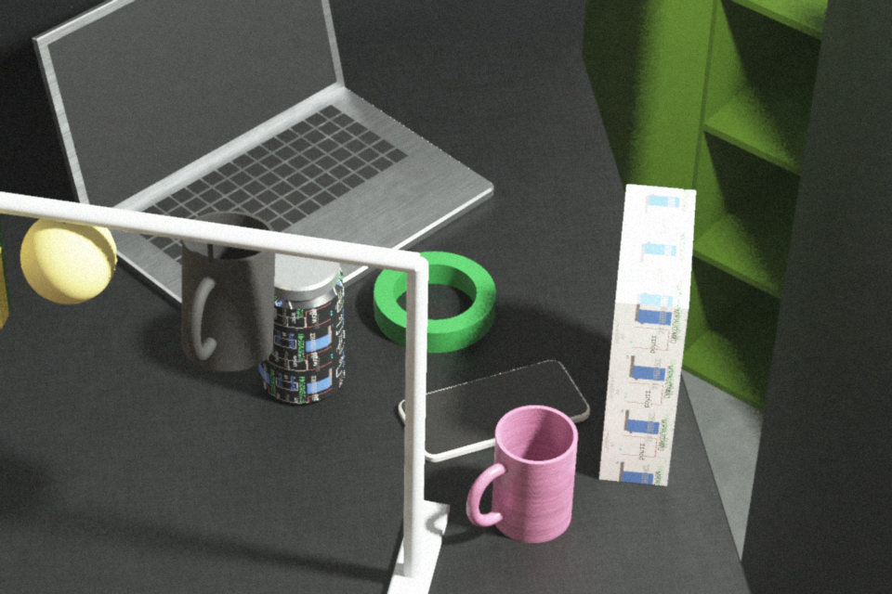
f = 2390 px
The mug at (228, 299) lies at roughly 176 centimeters from the camera.
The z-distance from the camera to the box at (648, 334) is 190 centimeters.
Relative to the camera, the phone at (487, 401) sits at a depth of 208 centimeters.
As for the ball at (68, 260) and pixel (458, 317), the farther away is pixel (458, 317).
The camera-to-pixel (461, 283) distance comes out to 219 centimeters.
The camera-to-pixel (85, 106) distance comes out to 218 centimeters.
